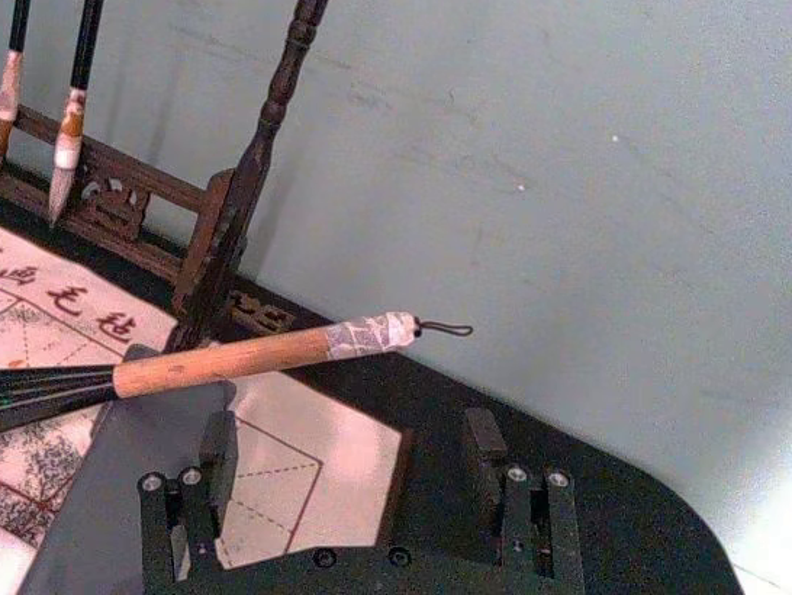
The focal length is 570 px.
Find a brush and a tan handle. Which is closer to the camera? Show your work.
Brush: pixel (68, 145), depth ≈ 30.4 cm
Tan handle: pixel (388, 333), depth ≈ 21.2 cm
Depths: 21.2 < 30.4
Closer: tan handle
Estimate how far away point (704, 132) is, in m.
0.343
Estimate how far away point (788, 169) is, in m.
0.337
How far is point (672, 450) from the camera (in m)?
0.422
